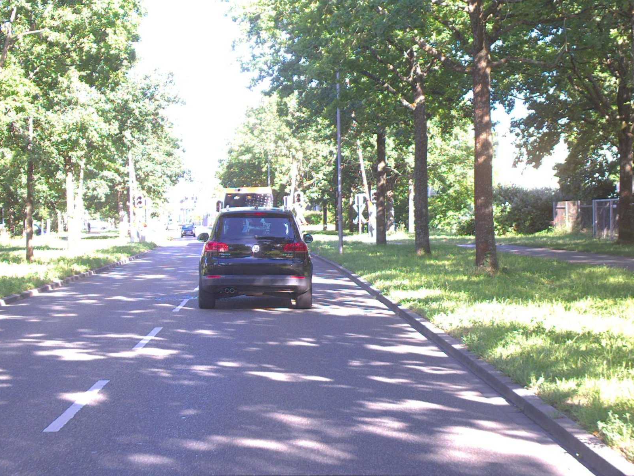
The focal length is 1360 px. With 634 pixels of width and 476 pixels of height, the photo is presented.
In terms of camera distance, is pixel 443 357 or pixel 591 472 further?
pixel 443 357

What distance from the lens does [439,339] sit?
660 inches

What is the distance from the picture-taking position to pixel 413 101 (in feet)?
134

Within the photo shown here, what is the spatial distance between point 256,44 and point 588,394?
1250 inches

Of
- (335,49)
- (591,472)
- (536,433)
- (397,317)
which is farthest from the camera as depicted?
(335,49)

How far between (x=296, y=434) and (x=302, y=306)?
42.8ft

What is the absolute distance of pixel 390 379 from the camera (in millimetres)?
12740

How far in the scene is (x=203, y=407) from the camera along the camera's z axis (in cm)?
1094

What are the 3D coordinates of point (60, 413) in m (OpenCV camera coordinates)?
(-1.98, 1.34, 10.46)

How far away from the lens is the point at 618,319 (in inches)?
656

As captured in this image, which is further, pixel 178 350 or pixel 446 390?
pixel 178 350

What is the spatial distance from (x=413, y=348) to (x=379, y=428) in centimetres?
590

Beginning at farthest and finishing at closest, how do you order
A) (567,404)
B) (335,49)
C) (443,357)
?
1. (335,49)
2. (443,357)
3. (567,404)

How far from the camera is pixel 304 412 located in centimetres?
1062

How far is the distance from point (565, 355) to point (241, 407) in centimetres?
353

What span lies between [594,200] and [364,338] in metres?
51.7

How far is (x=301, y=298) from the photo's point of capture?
69.8ft

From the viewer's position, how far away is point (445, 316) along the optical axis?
59.1ft

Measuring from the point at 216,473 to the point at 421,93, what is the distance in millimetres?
33501

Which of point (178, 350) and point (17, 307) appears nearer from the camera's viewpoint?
point (178, 350)

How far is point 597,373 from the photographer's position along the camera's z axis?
37.3 ft

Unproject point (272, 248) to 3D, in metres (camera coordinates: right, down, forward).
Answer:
(-0.68, 0.16, 20.91)

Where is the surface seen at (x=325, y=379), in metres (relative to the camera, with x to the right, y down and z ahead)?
(0.07, 1.31, 12.68)
